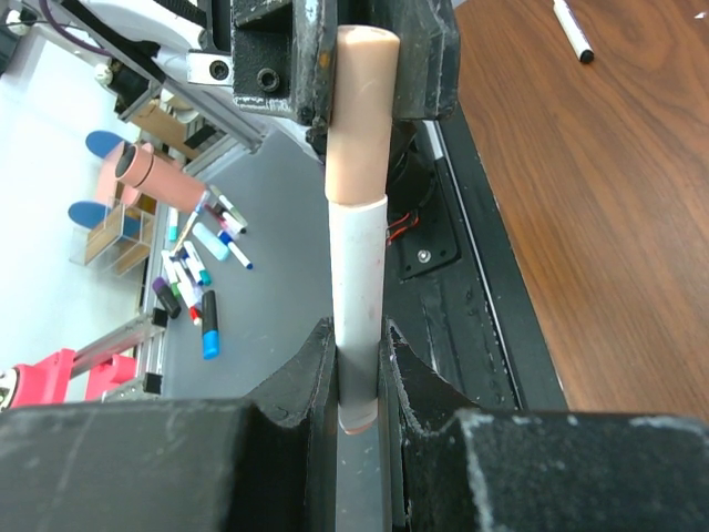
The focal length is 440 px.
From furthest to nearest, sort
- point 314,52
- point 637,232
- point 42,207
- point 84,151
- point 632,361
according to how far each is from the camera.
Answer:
point 84,151, point 42,207, point 637,232, point 632,361, point 314,52

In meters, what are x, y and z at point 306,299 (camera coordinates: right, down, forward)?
(-0.070, 0.033, 0.534)

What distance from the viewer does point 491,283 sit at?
40.7 cm

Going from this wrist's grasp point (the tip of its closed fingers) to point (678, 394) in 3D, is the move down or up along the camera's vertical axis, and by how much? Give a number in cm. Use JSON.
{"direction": "down", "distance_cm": 6.5}

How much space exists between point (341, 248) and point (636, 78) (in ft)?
1.377

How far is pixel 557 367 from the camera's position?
34.7cm

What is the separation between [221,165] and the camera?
777 mm

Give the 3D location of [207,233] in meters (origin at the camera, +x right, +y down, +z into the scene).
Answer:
(-0.251, -0.064, 0.703)

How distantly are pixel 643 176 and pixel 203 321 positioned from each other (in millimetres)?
549

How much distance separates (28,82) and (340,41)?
304.4cm

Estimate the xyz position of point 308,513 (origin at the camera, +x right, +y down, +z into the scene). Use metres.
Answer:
(-0.009, 0.038, 0.069)

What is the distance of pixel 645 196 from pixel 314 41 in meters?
0.374

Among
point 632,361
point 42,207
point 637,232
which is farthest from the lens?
point 42,207

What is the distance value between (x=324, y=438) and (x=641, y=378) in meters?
0.314

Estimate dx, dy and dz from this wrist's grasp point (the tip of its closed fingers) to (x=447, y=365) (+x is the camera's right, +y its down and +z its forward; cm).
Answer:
(7.8, 6.6, 24.9)

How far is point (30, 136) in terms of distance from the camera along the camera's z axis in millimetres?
2239

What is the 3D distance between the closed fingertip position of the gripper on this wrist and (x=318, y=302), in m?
0.374

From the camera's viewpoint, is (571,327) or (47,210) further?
(47,210)

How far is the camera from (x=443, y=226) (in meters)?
0.445

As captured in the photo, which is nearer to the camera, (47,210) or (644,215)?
(644,215)

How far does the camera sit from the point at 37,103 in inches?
91.35

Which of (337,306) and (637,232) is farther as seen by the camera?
(637,232)

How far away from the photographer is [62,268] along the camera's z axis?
212.8 centimetres

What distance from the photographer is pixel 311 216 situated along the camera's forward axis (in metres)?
0.583

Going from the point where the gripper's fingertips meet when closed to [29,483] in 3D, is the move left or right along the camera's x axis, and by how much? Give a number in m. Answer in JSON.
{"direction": "left", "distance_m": 0.022}

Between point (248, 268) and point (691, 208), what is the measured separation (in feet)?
1.667

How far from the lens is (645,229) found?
1.125 ft
